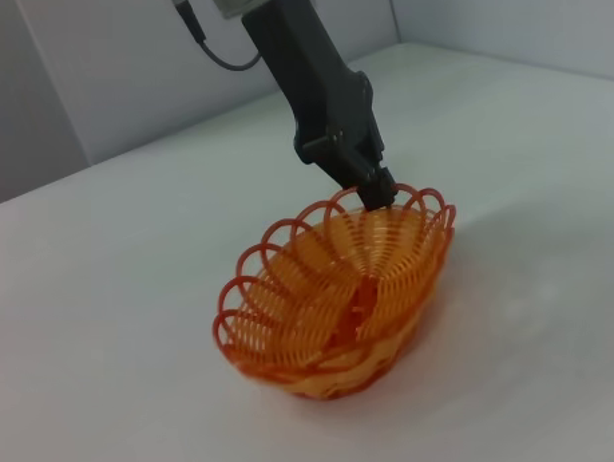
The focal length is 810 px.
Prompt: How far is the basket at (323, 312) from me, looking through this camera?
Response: Roughly 470 mm

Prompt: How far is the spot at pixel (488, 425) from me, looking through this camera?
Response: Roughly 369 mm

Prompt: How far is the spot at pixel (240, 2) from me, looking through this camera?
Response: Roughly 431 mm

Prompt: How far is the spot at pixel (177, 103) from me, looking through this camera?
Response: Roughly 912 mm

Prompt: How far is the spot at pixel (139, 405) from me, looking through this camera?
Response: Roughly 465 mm

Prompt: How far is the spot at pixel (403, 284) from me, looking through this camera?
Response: Roughly 452 mm

